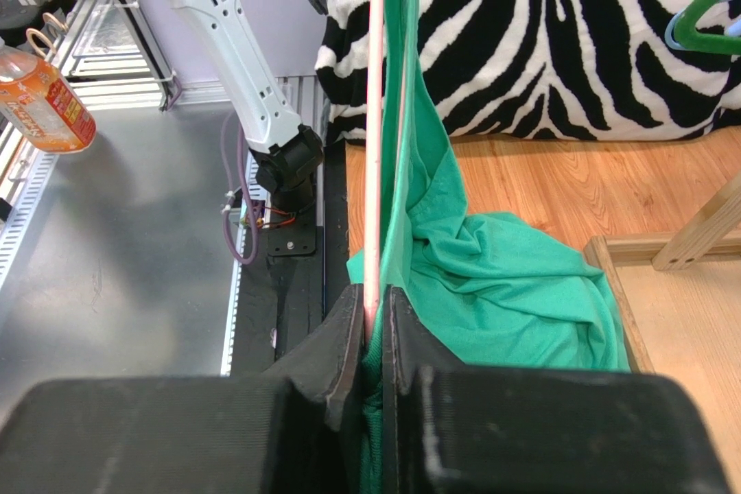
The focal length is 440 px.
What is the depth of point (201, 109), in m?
0.83
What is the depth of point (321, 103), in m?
0.82
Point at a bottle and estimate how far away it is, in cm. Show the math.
Location: (36, 98)
Edge pixels: (4, 115), (54, 67)
Apparent size = √((54 - 4)² + (115 - 67)²) = 69 px
True size ≈ 10.8 cm
Distance from the camera = focal length × true size / apparent size = 440 × 10.8 / 69 = 68.9 cm
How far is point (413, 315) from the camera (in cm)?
11.4
